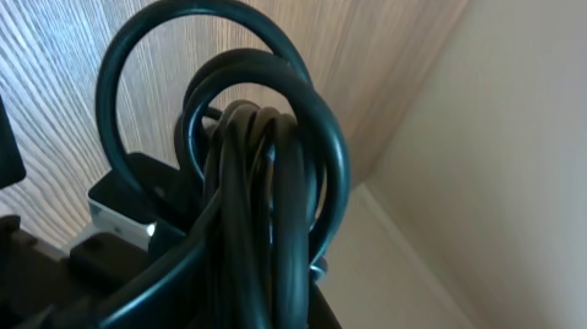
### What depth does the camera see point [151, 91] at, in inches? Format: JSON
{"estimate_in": 13.2}

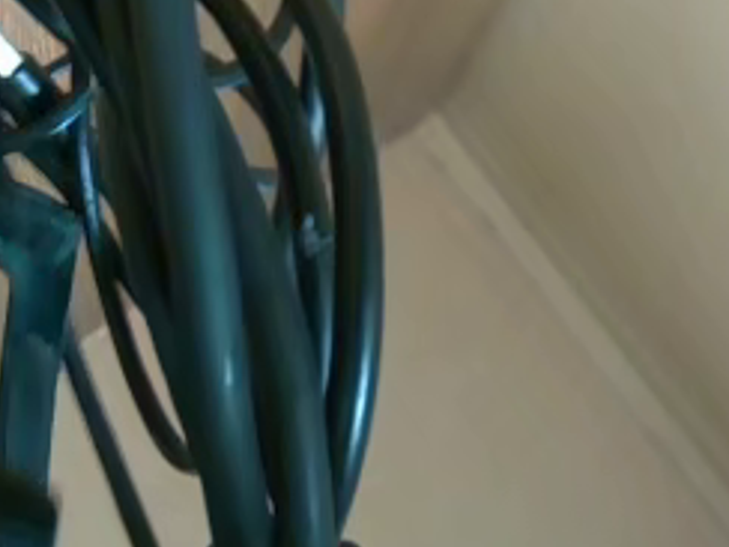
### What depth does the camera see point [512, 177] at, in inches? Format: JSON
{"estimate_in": 35.9}

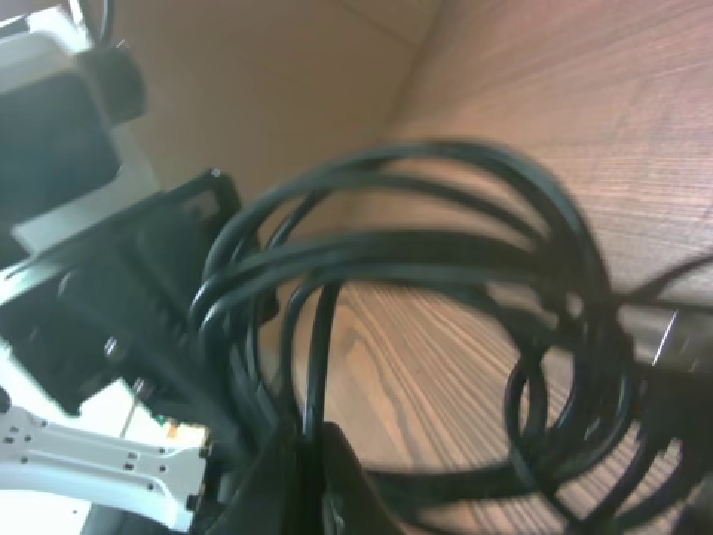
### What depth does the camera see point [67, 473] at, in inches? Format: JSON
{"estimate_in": 15.1}

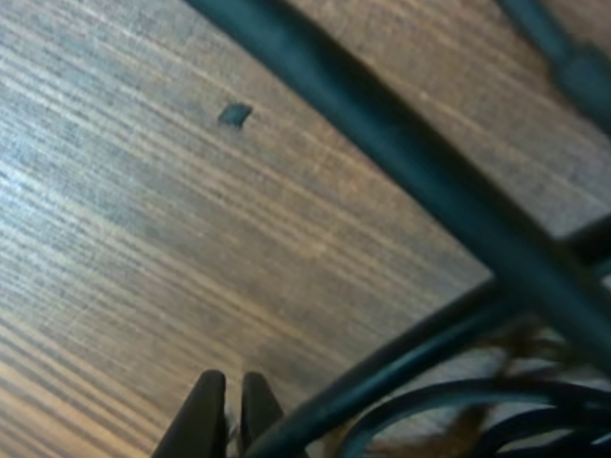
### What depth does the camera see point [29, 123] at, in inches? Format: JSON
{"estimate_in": 3.5}

